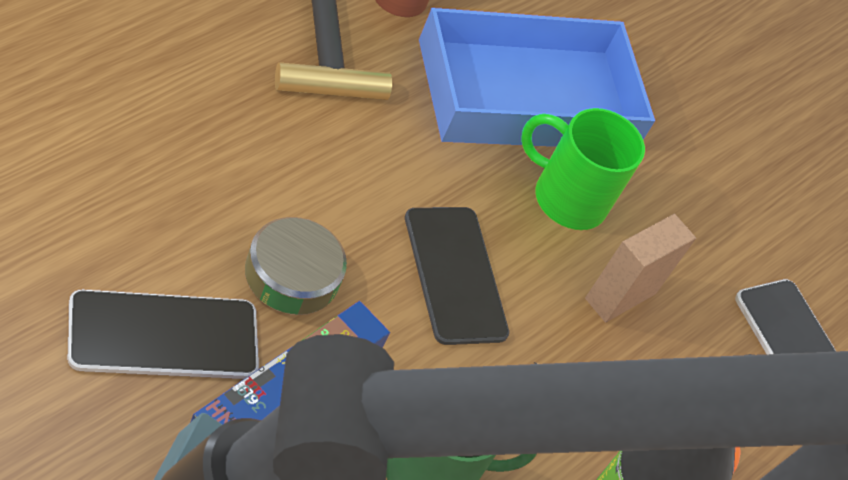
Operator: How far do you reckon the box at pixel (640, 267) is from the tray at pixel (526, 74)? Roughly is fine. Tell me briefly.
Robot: My estimate is 1 ft.
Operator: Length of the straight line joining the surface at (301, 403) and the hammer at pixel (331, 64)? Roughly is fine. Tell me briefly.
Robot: Somewhere around 3 ft.
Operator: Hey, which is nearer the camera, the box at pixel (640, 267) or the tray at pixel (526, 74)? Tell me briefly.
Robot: The box, by the look of it.
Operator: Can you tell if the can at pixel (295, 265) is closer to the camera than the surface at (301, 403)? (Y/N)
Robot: N
